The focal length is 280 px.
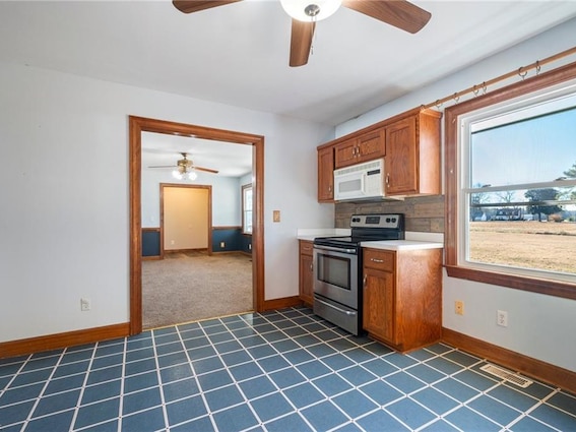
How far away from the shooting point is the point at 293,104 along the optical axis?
3.26 metres

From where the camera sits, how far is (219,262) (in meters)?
7.01

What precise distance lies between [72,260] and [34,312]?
19.5 inches

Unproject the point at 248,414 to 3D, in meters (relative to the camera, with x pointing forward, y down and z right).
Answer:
(1.61, 1.13, -0.22)

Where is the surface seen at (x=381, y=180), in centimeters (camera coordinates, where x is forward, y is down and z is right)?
(282, -36, 95)

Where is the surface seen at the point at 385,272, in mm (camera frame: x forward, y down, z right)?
(2384, 486, 836)

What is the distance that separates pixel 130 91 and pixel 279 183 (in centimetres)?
186

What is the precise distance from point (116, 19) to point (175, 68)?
2.04 feet

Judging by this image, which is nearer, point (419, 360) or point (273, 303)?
point (419, 360)

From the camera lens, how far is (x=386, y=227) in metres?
3.02

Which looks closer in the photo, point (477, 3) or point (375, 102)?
point (477, 3)

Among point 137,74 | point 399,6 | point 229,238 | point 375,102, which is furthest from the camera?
point 229,238

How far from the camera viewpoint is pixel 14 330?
2372 millimetres

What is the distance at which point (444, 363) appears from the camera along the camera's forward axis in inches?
84.9

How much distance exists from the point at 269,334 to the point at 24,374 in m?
1.85

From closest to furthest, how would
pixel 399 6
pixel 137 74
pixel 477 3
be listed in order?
pixel 399 6 → pixel 477 3 → pixel 137 74

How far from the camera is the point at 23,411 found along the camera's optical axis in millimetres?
1658

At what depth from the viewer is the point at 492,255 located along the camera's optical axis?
2291 millimetres

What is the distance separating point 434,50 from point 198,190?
26.3ft

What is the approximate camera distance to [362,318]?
8.61 ft

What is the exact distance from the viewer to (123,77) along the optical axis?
264 centimetres

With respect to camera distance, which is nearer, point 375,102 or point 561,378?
point 561,378

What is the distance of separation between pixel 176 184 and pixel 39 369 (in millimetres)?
6334
